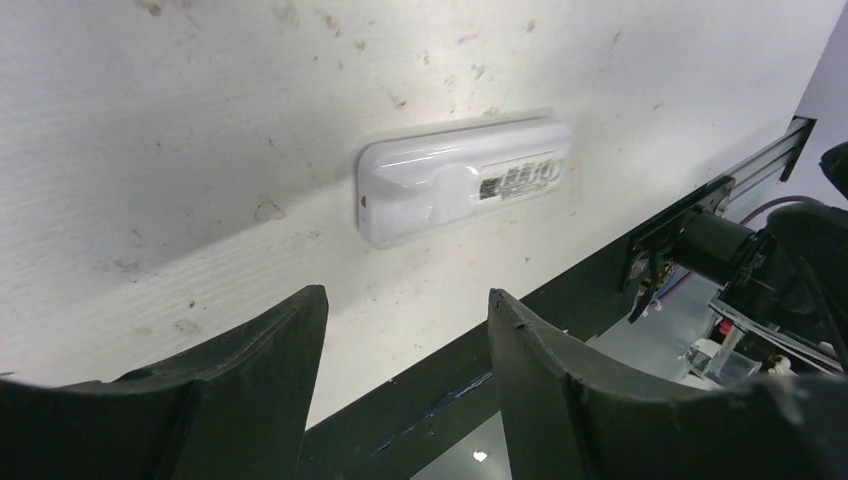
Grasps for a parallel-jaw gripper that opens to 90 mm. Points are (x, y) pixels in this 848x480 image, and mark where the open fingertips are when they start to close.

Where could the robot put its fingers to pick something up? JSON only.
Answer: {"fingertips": [[467, 93], [471, 222]]}

